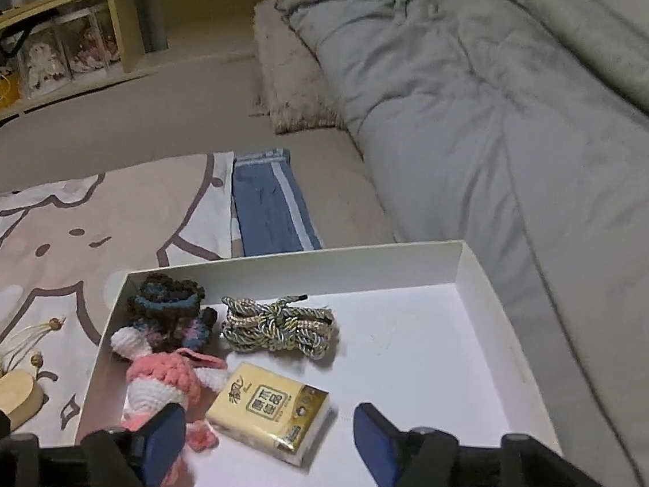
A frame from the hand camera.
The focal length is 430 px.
Which side edge of the image, right or left, would the wooden block @ <12, 398> reach if pushed sideways along the longest route out?
Answer:
right
After releasing the yellow tissue pack, which way in the camera image should the wrist move to get to the wooden block @ <12, 398>, left or right?
Answer:
left
Would the white tray @ <422, 357> appear on the right or left if this photo were shown mirrored?
Answer:
left
